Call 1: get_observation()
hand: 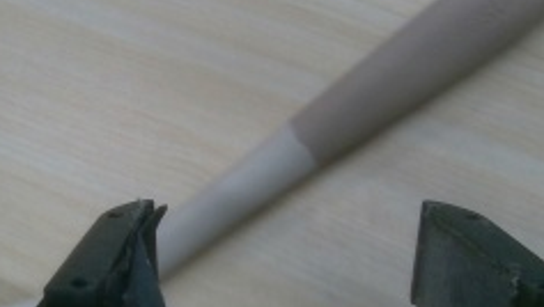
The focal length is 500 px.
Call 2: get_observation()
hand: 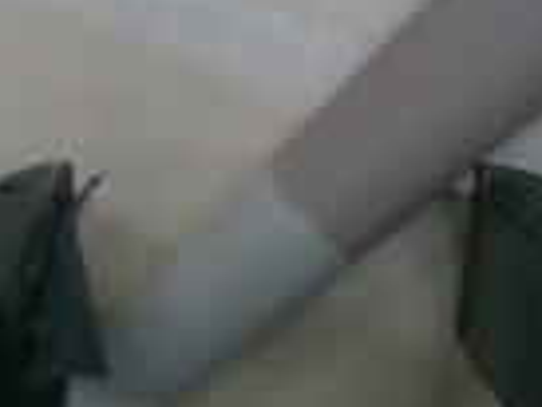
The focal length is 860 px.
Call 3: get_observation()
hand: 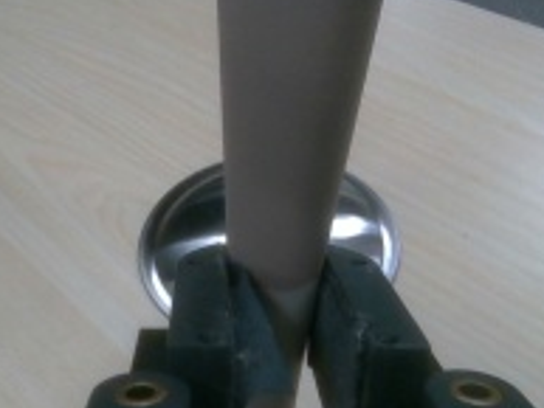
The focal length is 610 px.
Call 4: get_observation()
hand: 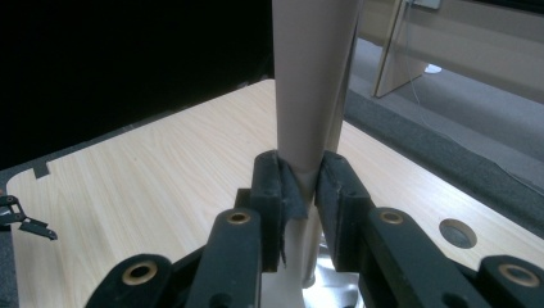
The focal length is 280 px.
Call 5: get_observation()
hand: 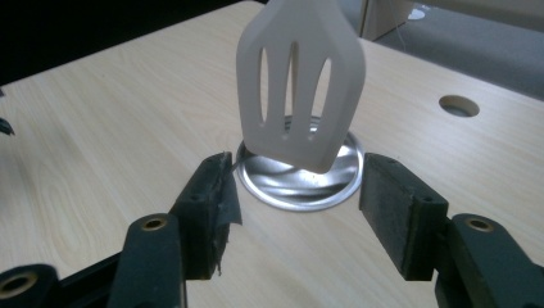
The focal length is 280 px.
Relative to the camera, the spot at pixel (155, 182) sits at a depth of 0.30 m.
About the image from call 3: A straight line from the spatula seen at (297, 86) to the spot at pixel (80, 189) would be 0.34 m long.
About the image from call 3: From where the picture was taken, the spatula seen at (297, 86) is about 0.07 m away.
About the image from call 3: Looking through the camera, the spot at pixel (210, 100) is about 0.44 m away.
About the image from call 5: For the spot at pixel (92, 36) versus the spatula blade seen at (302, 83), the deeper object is the spot at pixel (92, 36).
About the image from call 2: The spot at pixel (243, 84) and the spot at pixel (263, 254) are 0.02 m apart.
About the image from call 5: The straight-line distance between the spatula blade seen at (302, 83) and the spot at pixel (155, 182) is 0.22 m.
